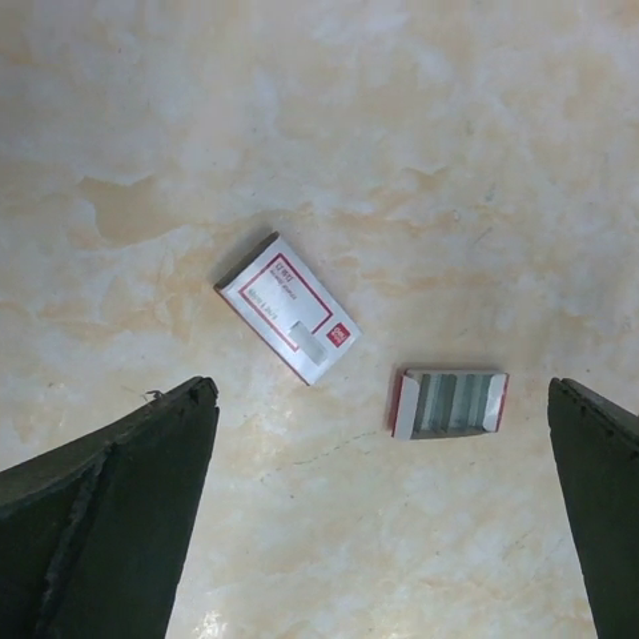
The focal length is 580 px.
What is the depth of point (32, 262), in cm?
23.2
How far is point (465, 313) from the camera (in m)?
0.34
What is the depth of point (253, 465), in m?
0.30
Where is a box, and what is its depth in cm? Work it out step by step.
Location: (270, 289)
Edge pixels: (261, 337), (319, 282)
Size in pixels = sqrt((319 - 261)^2 + (337 - 282)^2) = 80 px
True size ≈ 3.8 cm
Distance from the camera = focal length * true size / size in pixels = 580 * 3.8 / 80 = 27.6 cm
